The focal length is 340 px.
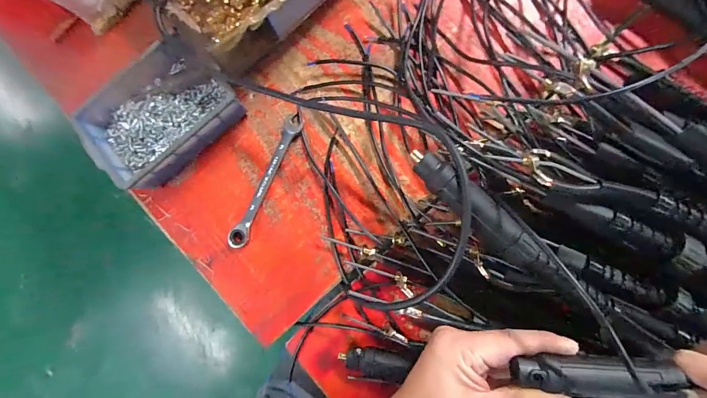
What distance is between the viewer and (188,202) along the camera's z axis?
0.372m

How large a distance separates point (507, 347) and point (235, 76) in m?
0.339

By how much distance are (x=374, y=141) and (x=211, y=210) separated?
0.192 m

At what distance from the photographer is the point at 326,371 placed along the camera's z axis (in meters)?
0.358

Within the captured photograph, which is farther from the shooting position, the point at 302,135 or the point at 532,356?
the point at 302,135

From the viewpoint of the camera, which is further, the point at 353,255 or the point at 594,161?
the point at 353,255

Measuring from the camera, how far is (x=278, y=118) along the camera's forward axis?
1.206 feet

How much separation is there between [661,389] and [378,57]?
0.358 meters

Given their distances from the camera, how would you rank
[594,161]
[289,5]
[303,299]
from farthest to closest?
[303,299]
[289,5]
[594,161]

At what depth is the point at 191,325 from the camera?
1.131 meters

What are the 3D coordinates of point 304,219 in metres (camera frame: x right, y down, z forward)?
(-0.053, 0.021, 0.359)

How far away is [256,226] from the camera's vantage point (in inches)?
14.20

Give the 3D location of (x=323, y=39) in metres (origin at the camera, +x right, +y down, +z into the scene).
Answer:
(-0.033, -0.177, 0.371)

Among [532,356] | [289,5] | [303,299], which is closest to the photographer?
[532,356]

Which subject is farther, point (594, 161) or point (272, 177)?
point (272, 177)

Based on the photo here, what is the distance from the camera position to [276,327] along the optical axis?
0.358m

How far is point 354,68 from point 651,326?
1.147 ft

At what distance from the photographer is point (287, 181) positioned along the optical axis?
36.2cm

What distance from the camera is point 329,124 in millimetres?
361

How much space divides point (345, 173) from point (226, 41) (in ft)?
0.549

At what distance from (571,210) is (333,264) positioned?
221mm

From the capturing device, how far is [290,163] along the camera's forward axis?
1.195 ft

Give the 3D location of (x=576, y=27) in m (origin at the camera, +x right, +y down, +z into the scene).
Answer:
(0.230, -0.177, 0.347)
